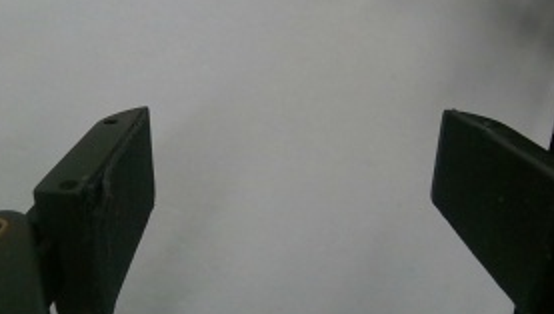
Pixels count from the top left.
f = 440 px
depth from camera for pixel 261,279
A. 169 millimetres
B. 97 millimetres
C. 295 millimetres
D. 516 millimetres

A. 169 millimetres

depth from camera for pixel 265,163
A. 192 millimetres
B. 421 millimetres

A. 192 millimetres

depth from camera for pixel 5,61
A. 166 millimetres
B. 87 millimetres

A. 166 millimetres

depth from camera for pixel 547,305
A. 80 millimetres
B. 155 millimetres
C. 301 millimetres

A. 80 millimetres

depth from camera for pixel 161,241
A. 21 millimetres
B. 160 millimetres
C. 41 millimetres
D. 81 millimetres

B. 160 millimetres

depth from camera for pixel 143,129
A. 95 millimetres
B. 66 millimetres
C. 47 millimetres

A. 95 millimetres

